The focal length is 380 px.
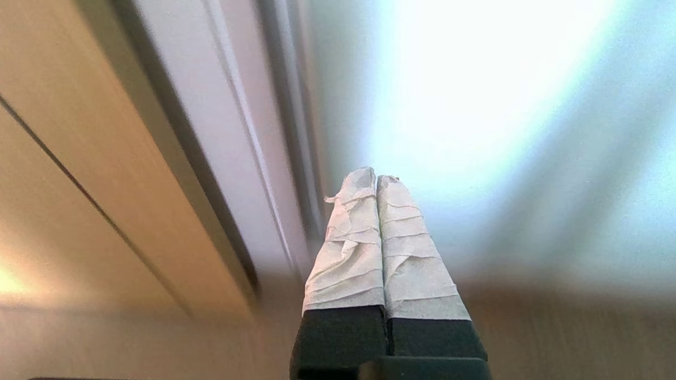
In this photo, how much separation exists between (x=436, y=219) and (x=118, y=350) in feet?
2.680

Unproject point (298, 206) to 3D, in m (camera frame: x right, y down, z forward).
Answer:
(-0.074, 0.032, 0.715)

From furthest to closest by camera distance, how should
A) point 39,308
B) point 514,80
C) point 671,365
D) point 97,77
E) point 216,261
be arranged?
point 39,308
point 671,365
point 216,261
point 514,80
point 97,77

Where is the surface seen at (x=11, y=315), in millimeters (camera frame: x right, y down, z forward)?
(-871, 336, 985)

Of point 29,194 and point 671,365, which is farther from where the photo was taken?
point 671,365

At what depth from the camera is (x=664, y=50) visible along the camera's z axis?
0.440 m

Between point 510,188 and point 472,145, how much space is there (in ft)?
0.411

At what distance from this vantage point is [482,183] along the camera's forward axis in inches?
25.46

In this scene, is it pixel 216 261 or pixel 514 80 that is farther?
pixel 216 261

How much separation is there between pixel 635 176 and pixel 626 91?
17.4 centimetres

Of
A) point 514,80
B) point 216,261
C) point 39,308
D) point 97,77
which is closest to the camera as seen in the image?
point 97,77

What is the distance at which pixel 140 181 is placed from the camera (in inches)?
20.23

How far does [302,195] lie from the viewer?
0.695 metres

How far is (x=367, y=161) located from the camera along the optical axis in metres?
0.643

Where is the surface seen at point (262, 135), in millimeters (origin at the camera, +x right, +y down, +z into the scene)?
(-118, -85, 587)

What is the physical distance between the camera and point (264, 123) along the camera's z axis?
57.1 centimetres

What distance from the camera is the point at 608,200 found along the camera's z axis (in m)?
0.633

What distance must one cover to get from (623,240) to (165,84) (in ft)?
2.758

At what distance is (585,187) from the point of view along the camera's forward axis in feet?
2.021

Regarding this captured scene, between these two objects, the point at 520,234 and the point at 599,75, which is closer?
the point at 599,75

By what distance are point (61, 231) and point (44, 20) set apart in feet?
1.356

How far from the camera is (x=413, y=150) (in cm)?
61.3

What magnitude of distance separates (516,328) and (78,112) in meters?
0.953
